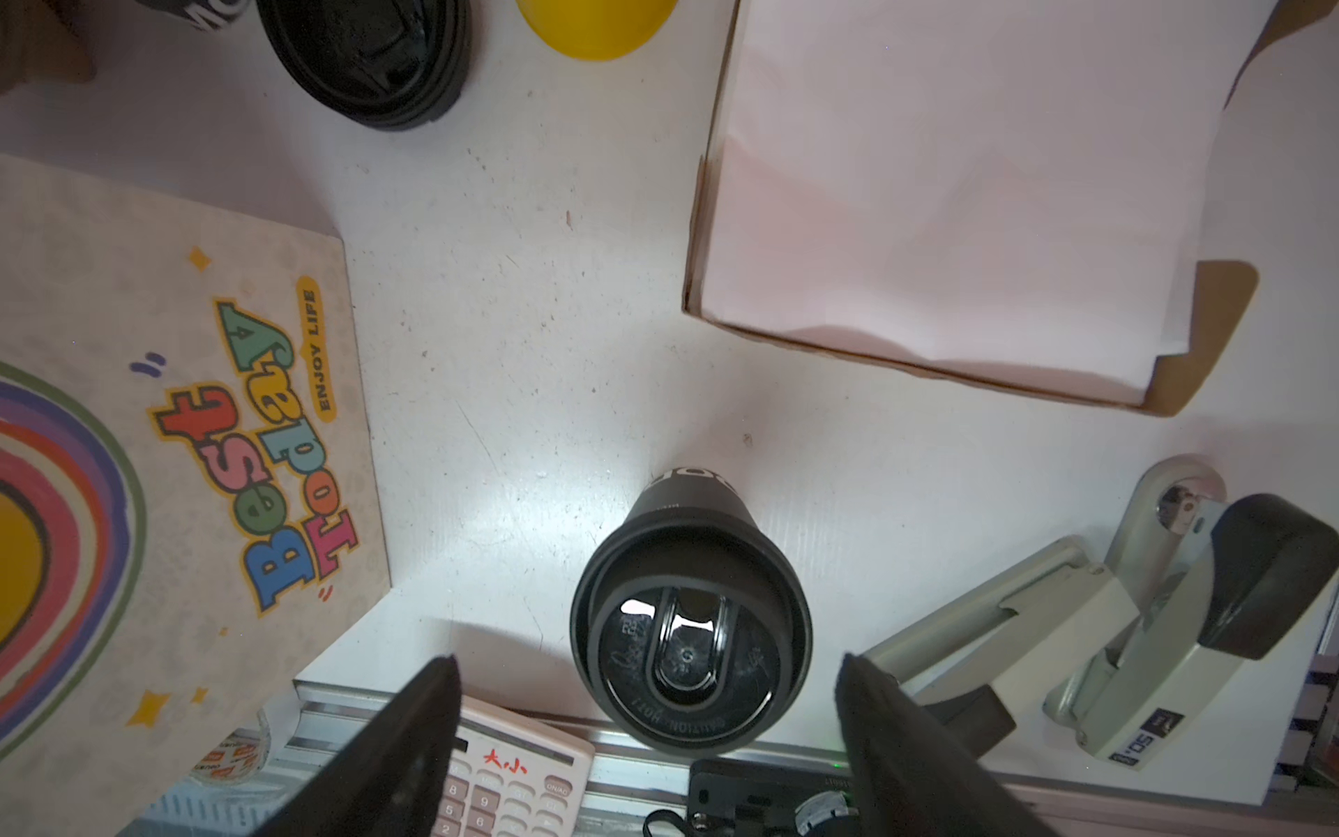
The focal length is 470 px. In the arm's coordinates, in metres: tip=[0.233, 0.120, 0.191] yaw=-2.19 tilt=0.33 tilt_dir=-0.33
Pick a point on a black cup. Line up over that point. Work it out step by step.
Black cup: pixel (690, 612)
Where the gripper would land: (668, 542)
Error right in the picture ≈ 0.009 m
Error up in the picture ≈ -0.021 m
Picture right, in the arm's axes = (cos(yaw), sin(yaw)) = (cos(-2.19), sin(-2.19)) = (-0.580, -0.814)
Picture up, in the arm's axes = (-sin(yaw), cos(yaw)) = (0.814, -0.580)
Move = error right × picture right + error up × picture up = 0.009 × (-0.580, -0.814) + (-0.021) × (0.814, -0.580) = (-0.022, 0.005) m
New position = tip + move = (0.233, 0.120) + (-0.022, 0.005) = (0.211, 0.125) m
Length of the move = √((-0.022)² + 0.005²) = 0.023 m
Already lined up (within 0.02 m)? 0.023 ≥ 0.02, so no
